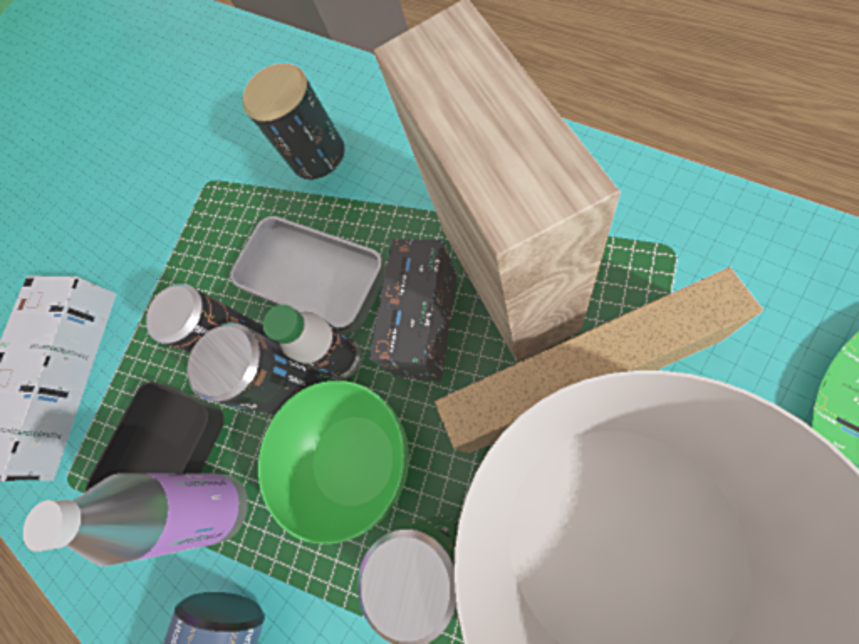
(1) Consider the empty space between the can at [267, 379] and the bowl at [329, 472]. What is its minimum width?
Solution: 0.2 inches.
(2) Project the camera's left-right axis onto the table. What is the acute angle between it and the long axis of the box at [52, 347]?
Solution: 83°.
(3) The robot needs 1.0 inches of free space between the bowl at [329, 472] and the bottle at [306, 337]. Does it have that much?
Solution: Nope.
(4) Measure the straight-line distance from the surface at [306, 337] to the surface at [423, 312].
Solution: 4.0 inches.
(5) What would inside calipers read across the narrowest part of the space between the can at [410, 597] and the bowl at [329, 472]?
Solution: 0.7 inches.
